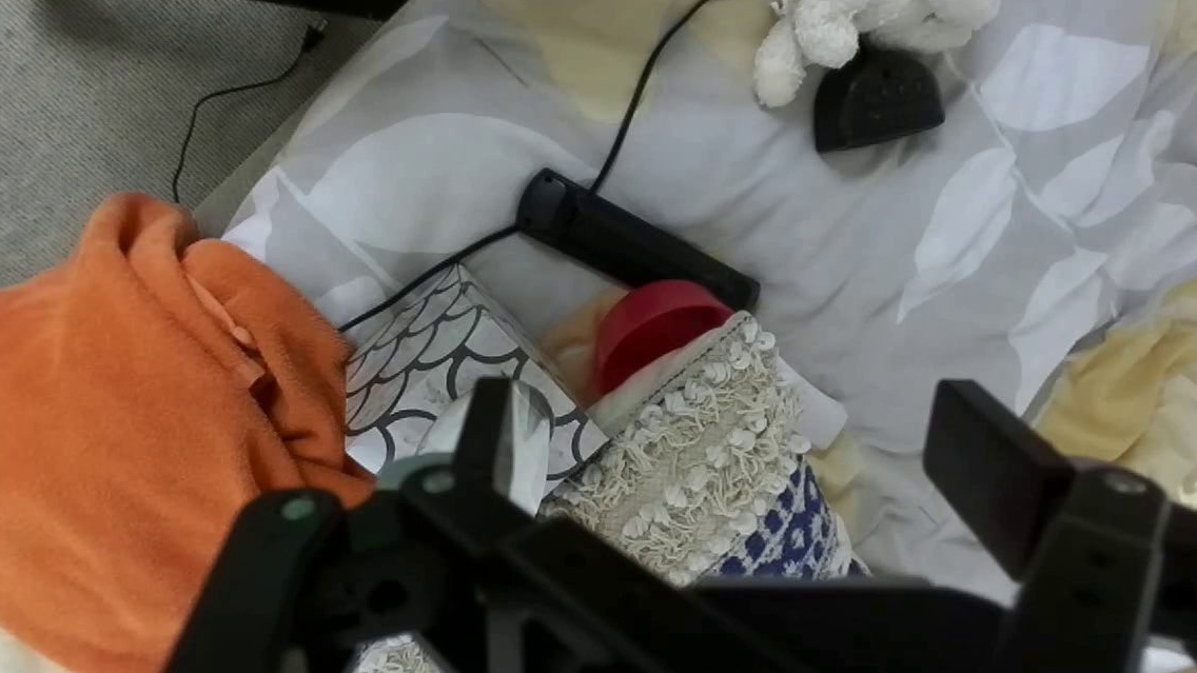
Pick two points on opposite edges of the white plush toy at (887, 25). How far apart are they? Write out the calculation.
Physical size ≈ 15.4 cm
Edges: (773, 25), (985, 25)
Apparent size = 985 − 773 = 212 px
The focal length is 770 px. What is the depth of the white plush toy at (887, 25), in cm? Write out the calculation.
Distance = focal length × physical size ÷ apparent size = 770 × 15.4 ÷ 212 = 55.9 cm
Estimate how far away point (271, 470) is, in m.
0.498
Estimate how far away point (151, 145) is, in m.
1.117
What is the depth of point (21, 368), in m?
0.500
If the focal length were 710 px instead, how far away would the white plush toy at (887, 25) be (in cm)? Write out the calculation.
Distance = focal length × physical size ÷ apparent size = 710 × 15.4 ÷ 212 = 51.6 cm
